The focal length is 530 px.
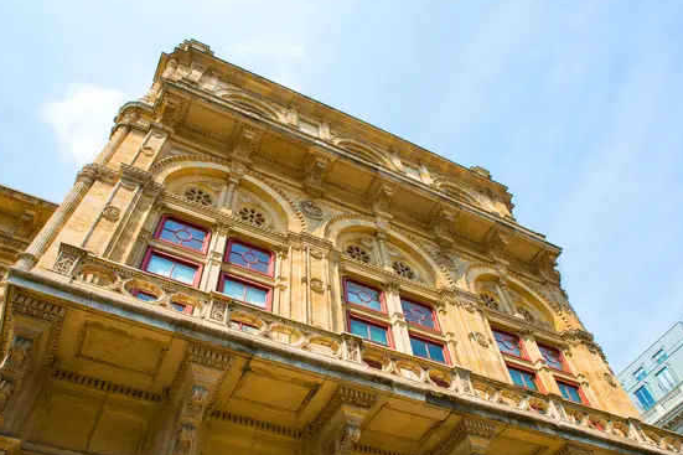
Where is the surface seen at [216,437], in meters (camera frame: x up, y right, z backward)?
(-3.79, -2.26, -9.60)

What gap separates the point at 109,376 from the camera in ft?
30.8

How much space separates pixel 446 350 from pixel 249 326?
19.9 ft

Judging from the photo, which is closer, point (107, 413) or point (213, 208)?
point (107, 413)

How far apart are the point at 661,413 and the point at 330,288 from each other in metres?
35.7

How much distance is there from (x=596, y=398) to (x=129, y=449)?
1329 cm

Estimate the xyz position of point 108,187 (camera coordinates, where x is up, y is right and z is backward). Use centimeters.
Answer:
(101, -591, -1338)

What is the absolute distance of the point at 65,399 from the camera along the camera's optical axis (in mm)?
9045

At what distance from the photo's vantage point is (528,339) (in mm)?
17150

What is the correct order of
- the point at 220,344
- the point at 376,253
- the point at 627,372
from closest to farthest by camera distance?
1. the point at 220,344
2. the point at 376,253
3. the point at 627,372

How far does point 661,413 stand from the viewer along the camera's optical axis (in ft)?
126

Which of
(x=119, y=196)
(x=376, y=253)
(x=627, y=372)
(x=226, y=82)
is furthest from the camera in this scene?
(x=627, y=372)

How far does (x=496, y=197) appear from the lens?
2549cm

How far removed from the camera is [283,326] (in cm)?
1048

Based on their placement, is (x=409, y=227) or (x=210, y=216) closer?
(x=210, y=216)

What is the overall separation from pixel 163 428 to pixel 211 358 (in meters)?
1.48

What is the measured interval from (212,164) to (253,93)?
642 cm

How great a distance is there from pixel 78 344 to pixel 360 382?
4.92 meters

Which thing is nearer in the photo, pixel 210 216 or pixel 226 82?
pixel 210 216

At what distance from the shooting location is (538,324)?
60.6 feet

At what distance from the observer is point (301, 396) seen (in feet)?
32.2

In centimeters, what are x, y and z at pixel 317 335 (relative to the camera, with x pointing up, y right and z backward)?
(-218, -48, -1073)

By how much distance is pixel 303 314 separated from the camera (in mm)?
12490
